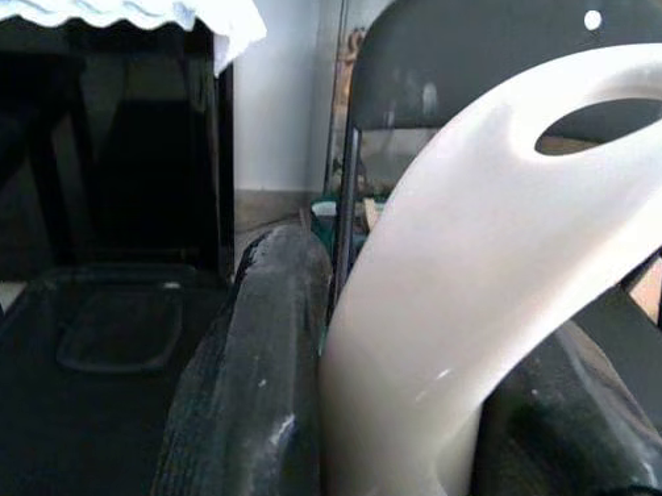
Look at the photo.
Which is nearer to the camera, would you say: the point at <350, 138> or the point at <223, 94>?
The point at <350, 138>
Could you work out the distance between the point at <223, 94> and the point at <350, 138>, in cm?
About 31.5 centimetres
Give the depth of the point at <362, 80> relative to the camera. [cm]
About 60.6 centimetres
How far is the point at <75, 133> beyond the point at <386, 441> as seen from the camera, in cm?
About 85.5 centimetres
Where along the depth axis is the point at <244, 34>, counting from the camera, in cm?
About 64.0 centimetres
